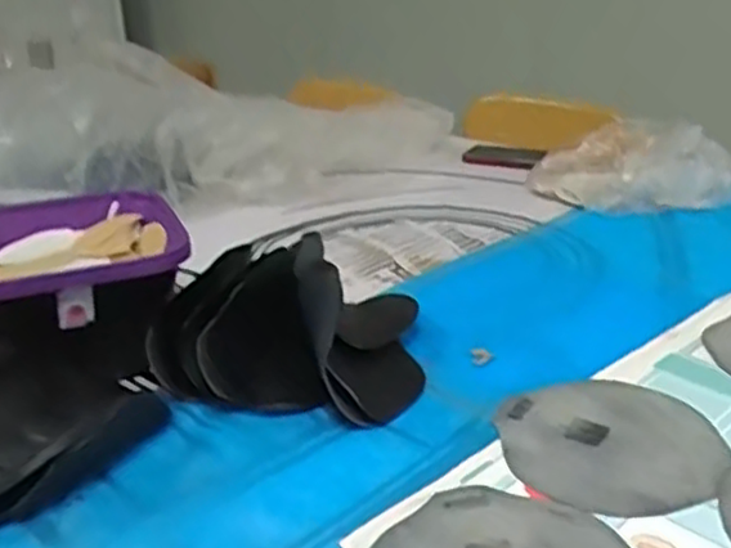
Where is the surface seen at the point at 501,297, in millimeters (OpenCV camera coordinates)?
(135, 24, 820)

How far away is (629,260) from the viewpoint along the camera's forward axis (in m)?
0.912

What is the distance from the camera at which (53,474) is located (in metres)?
0.503

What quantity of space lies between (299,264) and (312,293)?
39 millimetres

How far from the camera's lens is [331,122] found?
1.293 meters

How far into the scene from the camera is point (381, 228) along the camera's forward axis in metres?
1.028

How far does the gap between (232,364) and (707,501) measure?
34.7cm

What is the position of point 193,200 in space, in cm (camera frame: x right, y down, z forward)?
(-22.9, -9.9, 111.5)

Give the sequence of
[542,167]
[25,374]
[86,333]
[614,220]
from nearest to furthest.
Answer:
1. [25,374]
2. [86,333]
3. [614,220]
4. [542,167]

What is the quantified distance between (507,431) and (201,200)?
2.118ft

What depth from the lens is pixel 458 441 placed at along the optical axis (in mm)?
585

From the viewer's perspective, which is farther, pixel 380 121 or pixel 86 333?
pixel 380 121

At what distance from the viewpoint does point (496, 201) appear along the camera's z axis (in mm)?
1129

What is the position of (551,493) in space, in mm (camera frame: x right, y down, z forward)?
(118, 139, 524)

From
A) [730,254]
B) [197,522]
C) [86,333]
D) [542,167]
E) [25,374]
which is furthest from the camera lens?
[542,167]

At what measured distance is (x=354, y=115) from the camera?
1.318 m

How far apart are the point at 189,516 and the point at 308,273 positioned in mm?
221

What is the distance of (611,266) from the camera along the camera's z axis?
0.900 m

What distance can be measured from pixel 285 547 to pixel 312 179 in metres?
0.749

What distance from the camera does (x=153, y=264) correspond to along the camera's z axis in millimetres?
640

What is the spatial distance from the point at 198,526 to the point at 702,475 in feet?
1.048

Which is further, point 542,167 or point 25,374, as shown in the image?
point 542,167
